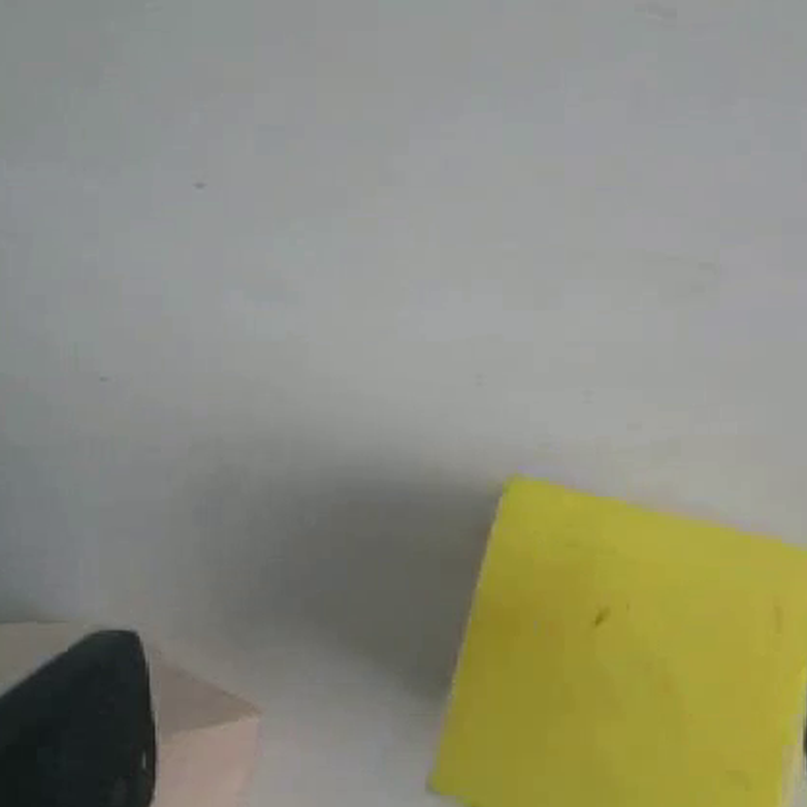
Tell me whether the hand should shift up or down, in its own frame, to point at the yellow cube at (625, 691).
Move the gripper down.
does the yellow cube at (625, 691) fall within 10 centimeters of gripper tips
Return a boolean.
True
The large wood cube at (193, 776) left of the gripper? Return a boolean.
True
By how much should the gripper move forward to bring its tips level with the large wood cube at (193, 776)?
Around 9.0 centimeters to go.
